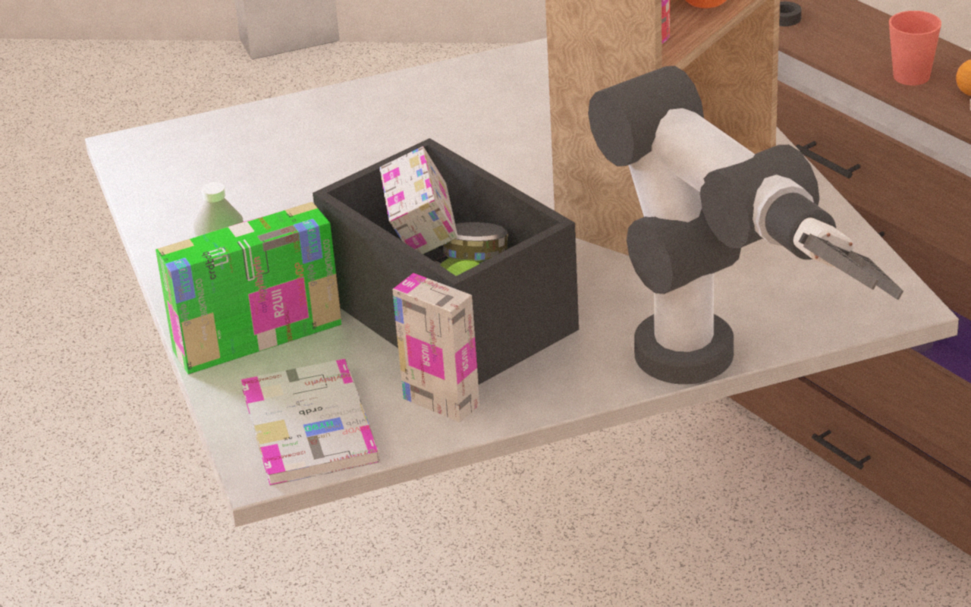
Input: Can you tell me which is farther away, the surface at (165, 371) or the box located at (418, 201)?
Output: surface at (165, 371)
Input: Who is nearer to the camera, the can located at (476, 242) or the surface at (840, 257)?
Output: surface at (840, 257)
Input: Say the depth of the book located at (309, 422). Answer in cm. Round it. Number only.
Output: 269
